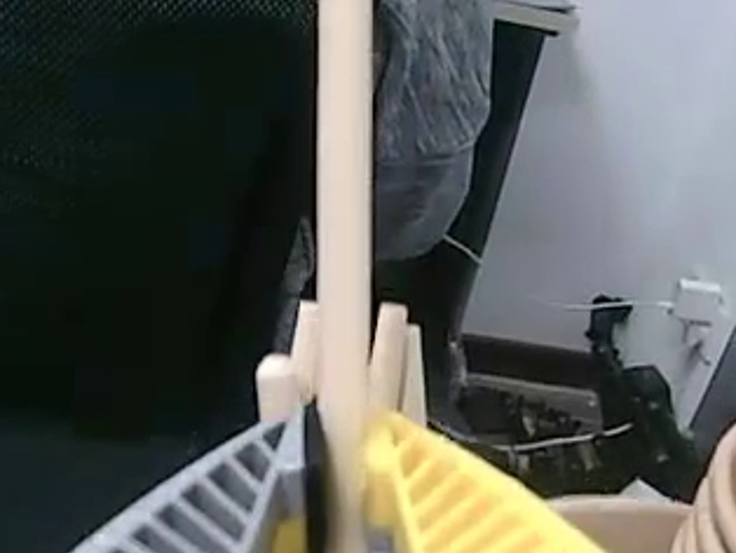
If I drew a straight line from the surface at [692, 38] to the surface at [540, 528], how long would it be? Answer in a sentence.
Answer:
The surface at [692, 38] and the surface at [540, 528] are 1.53 m apart.
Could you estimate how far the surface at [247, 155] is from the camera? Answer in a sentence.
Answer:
In camera coordinates, the surface at [247, 155] has a depth of 0.60 m.
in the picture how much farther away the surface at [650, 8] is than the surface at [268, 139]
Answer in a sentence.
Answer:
Relative to the surface at [268, 139], the surface at [650, 8] is further back by 0.95 m.
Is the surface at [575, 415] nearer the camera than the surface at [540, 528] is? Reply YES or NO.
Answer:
NO
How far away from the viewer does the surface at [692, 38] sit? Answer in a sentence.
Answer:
Seen from the camera, the surface at [692, 38] lies at a depth of 1.52 m.
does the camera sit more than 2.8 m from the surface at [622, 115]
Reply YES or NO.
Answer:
NO
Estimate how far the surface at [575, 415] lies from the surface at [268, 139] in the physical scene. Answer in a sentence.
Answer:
The estimated distance from the surface at [575, 415] to the surface at [268, 139] is 1.15 m.
